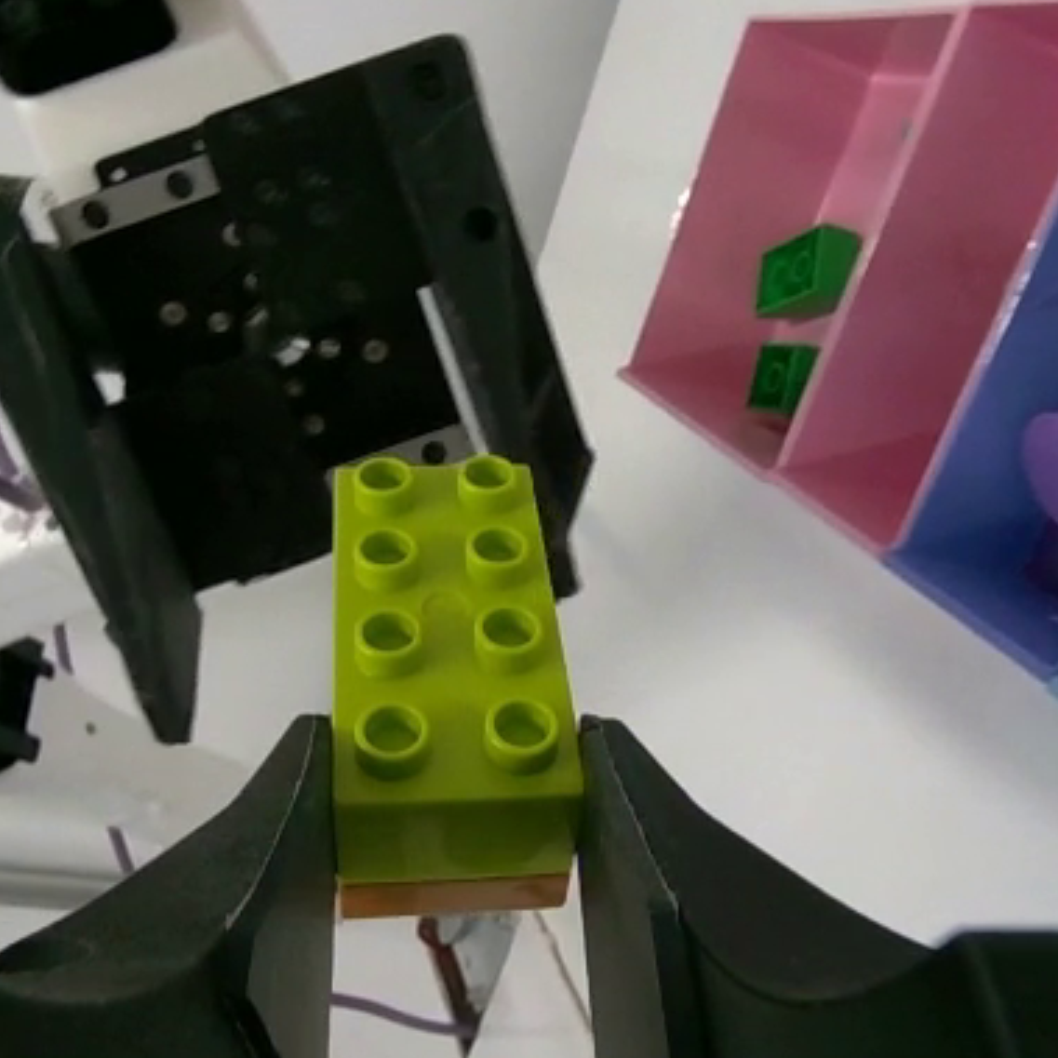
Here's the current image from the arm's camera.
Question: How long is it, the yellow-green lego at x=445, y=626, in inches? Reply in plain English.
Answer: Judging from the image, the yellow-green lego at x=445, y=626 is about 2.5 in long.

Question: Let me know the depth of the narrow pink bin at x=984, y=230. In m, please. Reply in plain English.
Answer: In camera coordinates, the narrow pink bin at x=984, y=230 has a depth of 0.375 m.

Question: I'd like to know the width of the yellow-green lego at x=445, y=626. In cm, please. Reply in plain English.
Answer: To grasp the yellow-green lego at x=445, y=626, the gripper must open about 3.0 cm.

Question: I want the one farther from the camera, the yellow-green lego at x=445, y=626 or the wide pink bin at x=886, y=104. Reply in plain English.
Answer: Of the yellow-green lego at x=445, y=626 and the wide pink bin at x=886, y=104, the more distant from the viewpoint is the wide pink bin.

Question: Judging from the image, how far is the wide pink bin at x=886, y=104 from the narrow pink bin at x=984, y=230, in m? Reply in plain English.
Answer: The straight-line distance between the wide pink bin at x=886, y=104 and the narrow pink bin at x=984, y=230 is 0.144 m.

